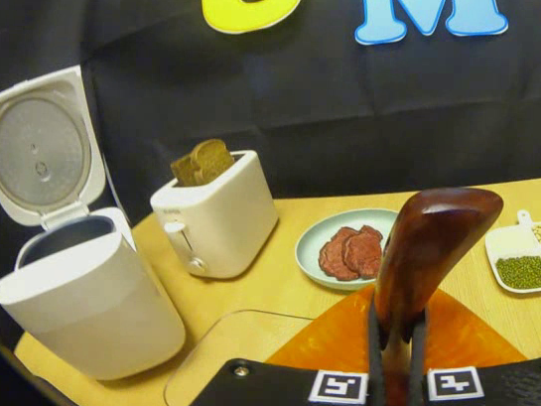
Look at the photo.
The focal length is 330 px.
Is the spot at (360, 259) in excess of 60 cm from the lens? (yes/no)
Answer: no
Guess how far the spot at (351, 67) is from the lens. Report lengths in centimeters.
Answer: 61.0 cm
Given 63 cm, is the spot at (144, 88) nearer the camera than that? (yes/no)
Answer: no
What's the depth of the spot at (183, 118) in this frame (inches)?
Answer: 33.0 in
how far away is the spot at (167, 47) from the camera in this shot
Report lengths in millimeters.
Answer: 753 mm
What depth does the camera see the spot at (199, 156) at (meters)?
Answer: 0.479 m
